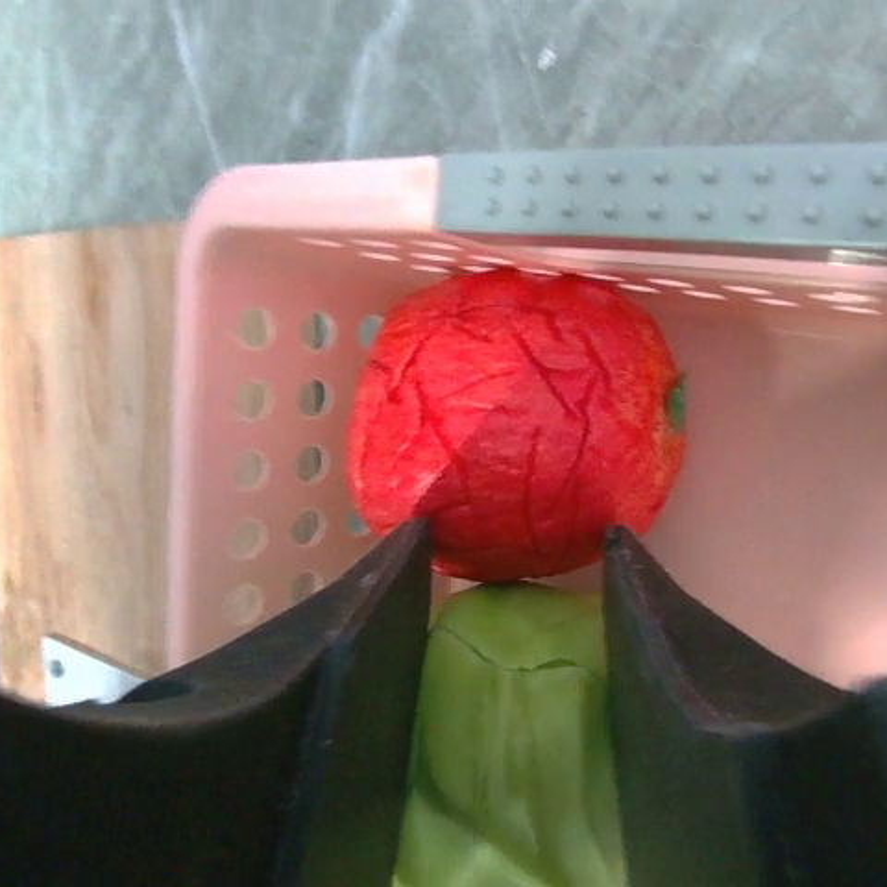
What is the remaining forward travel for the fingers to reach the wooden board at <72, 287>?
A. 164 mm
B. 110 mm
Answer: A. 164 mm
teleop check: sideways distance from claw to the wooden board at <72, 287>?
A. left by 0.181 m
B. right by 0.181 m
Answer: A. left by 0.181 m
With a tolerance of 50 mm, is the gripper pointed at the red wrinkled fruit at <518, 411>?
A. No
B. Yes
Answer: B. Yes
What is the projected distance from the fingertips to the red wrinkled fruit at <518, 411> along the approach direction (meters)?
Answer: 0.009 m.
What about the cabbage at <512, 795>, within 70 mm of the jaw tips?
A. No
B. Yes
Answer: B. Yes
